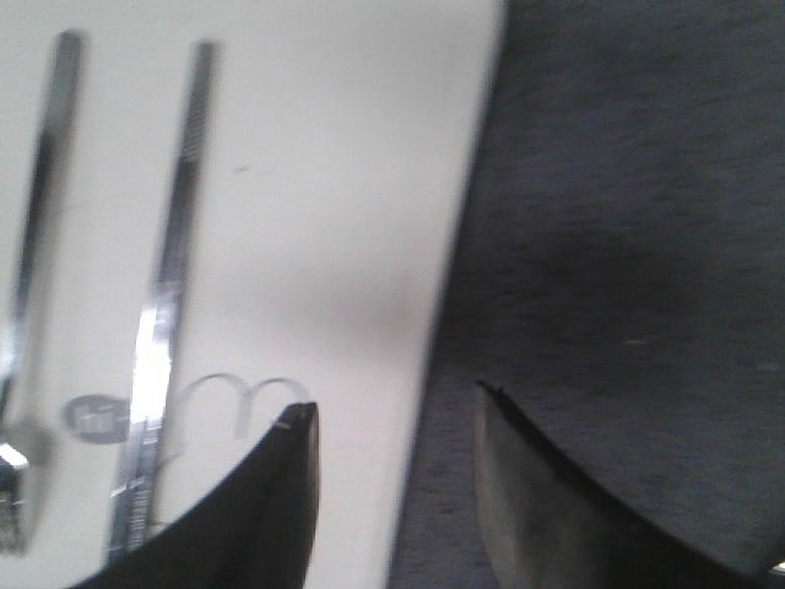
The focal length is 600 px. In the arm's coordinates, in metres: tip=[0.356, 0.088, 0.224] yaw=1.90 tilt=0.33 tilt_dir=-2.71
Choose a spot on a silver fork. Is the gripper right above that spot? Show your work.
Silver fork: pixel (53, 135)
Spot straight below the gripper: (411, 357)
Gap right in the image ≈ -0.124 m
Gap up in the image ≈ 0.083 m
Image right, in the arm's axes = (cos(yaw), sin(yaw)) = (cos(1.90), sin(1.90)) = (-0.323, 0.946)
Image up, in the arm's axes = (-sin(yaw), cos(yaw)) = (-0.946, -0.323)
Move = gap right · image right + gap up · image up = -0.124 · (-0.323, 0.946) + 0.083 · (-0.946, -0.323) = (-0.038, -0.144) m
Goal = tip + move = (0.356, 0.088) + (-0.038, -0.144) = (0.318, -0.056) m
Distance to move = √((-0.038)² + (-0.144)²) = 0.149 m
Lined up (within 0.02 m)? 0.149 ≥ 0.02, so no
